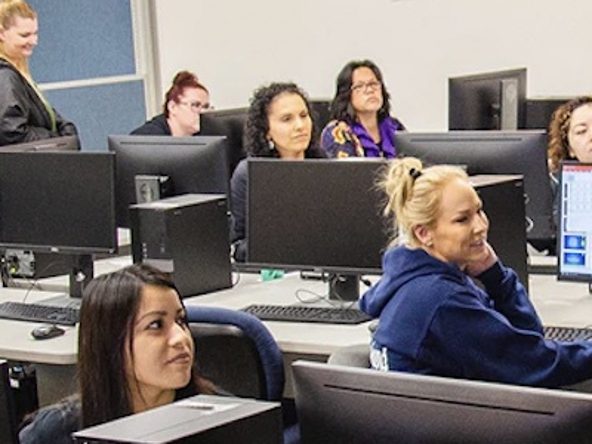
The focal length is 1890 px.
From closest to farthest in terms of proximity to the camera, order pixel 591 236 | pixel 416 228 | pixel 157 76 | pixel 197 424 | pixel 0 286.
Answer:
1. pixel 197 424
2. pixel 416 228
3. pixel 591 236
4. pixel 0 286
5. pixel 157 76

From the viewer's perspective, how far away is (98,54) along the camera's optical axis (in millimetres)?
9160

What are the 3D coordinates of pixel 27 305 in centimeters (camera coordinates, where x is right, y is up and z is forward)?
(-76, -24, 537)

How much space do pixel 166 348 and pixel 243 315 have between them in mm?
842

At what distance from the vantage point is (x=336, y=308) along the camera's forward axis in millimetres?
5041

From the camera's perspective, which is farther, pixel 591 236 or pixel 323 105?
pixel 323 105

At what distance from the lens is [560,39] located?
25.7ft

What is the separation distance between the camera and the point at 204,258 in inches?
211

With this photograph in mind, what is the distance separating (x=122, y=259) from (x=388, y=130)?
55.0 inches

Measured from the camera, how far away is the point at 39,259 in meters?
5.63

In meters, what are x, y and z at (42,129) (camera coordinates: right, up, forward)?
(-0.91, 0.33, 6.81)

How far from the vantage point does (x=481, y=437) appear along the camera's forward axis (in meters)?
2.43

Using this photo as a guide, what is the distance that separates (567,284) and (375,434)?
287 cm

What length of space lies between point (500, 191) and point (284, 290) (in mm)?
798

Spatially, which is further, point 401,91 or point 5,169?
point 401,91

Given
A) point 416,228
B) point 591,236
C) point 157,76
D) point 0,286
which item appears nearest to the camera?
point 416,228

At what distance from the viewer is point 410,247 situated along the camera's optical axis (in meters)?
3.96

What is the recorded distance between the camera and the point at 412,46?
826cm

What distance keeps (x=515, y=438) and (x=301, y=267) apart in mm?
2735

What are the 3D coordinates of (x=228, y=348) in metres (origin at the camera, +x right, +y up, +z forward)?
(-0.14, -0.27, 3.97)

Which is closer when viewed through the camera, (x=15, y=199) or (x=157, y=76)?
(x=15, y=199)

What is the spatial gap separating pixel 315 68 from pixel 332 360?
4.96 m

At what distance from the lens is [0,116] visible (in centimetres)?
670
